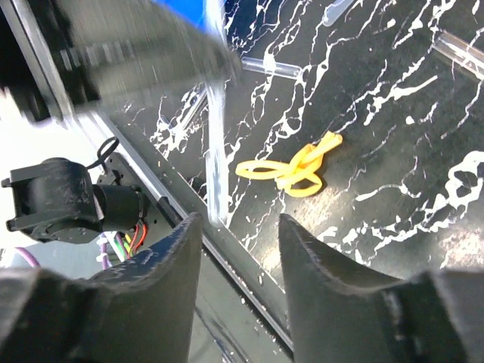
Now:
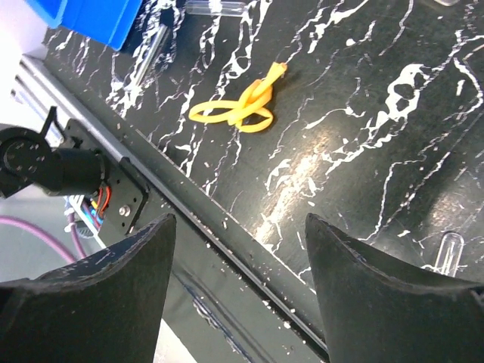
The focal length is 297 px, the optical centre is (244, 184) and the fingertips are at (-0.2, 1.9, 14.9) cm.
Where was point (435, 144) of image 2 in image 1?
out of view
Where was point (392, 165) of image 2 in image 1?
[448, 253]
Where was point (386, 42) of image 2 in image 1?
[448, 126]
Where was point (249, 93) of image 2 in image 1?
[300, 158]
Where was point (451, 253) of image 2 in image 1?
out of view
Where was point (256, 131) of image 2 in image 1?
[304, 196]
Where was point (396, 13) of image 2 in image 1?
[461, 99]
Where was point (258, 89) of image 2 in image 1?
[309, 155]
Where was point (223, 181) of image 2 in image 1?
[264, 239]
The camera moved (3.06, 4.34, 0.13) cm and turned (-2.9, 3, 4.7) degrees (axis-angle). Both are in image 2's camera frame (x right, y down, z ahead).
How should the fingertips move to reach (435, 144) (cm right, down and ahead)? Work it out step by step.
In image 1: out of view, so can't triangulate
Depth ~ 21.9 cm
Right of the camera = (x - centre x) * depth / focal length = (435 - 244) * 21.9 / 297 = 14.1 cm
Down from the camera = (y - centre y) * depth / focal length = (144 - 184) * 21.9 / 297 = -2.9 cm
Offset = (right, down, depth) - fingertips = (14.1, -2.9, 21.9) - (-0.2, 1.9, 14.9) = (14.3, -4.8, 7.0) cm
Between the fingers? no
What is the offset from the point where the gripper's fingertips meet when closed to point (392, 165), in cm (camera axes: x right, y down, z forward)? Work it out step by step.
In image 1: (448, 253)
Lens distortion: small
Without the rotation = (448, 253) rotated by (2.9, -3, -4.7) degrees = (428, 220)
Parallax in y = 220 - 165 = 55 px
Pixels from centre = 220 - 184 = 36 px
Depth = (focal length * move down - pixels from centre * move ahead) / parallax = (297 * 4.34 - 36 * 0.13) / 55 = (1288.98 - 4.68) / 55 = 1284.3 / 55 = 23.4 cm
Right of the camera = (x - centre x) * depth / focal length = (392 - 244) * 23.4 / 297 = 11.7 cm
Down from the camera = (y - centre y) * depth / focal length = (165 - 184) * 23.4 / 297 = -1.5 cm
Offset = (right, down, depth) - fingertips = (11.7, -1.5, 23.4) - (-0.2, 1.9, 14.9) = (11.9, -3.4, 8.5) cm
Between the fingers? no
